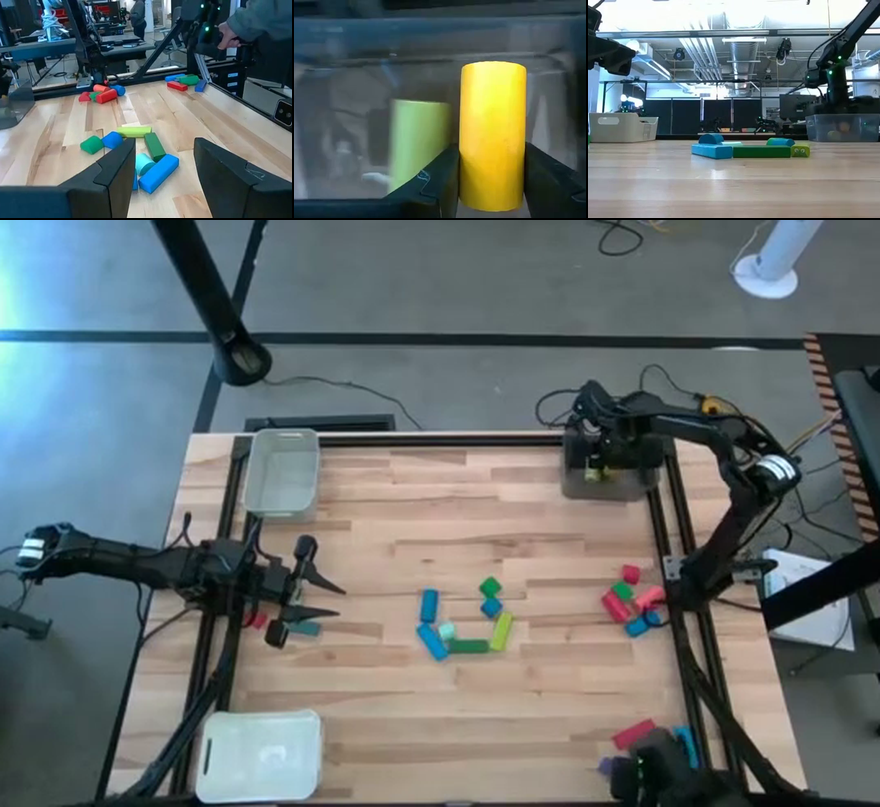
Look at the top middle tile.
> If I'm looking through this camera, how far away is the pale green block @ (x=415, y=143)?
a: 4.4 in
b: 2.9 in
a: 4.4 in
> Please estimate the real-world length of the yellow cylinder @ (x=493, y=134), taking its longest visible dimension.
a: 1.1 in
b: 5.1 in
c: 0.5 in
d: 2.4 in
d: 2.4 in
> In the real world, how wide is the yellow cylinder @ (x=493, y=134)?
a: 0.6 in
b: 1.1 in
c: 0.2 in
d: 0.4 in
b: 1.1 in
